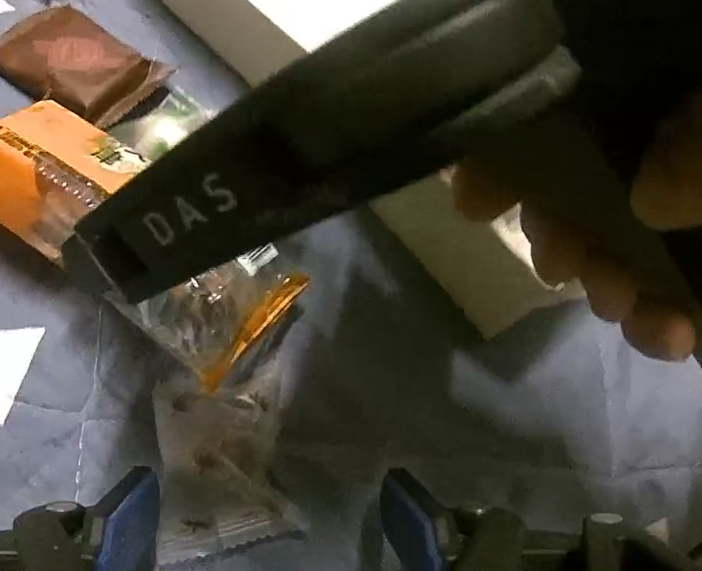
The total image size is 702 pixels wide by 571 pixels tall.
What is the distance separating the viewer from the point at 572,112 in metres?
0.084

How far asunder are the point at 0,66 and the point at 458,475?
0.841 ft

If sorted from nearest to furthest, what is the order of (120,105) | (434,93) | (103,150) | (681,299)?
(434,93), (681,299), (103,150), (120,105)

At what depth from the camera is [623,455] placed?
233 millimetres

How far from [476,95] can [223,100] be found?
0.209 meters

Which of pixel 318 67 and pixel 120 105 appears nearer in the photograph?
pixel 318 67

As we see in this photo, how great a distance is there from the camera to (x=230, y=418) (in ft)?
0.618

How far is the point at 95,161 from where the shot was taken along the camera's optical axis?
0.587 feet

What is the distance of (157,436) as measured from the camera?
0.584ft

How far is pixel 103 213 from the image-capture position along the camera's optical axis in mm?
97

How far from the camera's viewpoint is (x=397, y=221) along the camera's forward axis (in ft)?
0.789

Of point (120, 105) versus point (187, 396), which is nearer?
point (187, 396)

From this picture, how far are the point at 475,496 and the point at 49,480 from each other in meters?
0.146

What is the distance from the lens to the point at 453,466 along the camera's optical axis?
206 millimetres

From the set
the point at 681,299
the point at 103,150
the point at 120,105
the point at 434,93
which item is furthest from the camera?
the point at 120,105

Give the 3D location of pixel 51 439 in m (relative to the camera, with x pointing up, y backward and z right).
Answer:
(-0.047, -0.165, -0.093)

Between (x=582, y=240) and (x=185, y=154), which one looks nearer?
(x=185, y=154)

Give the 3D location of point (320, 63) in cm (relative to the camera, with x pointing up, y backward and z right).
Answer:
(2.9, -7.4, -0.3)

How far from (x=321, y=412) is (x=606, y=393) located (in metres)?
0.132

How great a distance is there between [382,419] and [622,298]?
10.9 centimetres

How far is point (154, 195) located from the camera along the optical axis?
91mm

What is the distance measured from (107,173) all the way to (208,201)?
0.345 feet

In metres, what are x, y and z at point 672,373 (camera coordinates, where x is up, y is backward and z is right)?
(-0.039, -0.263, 0.162)
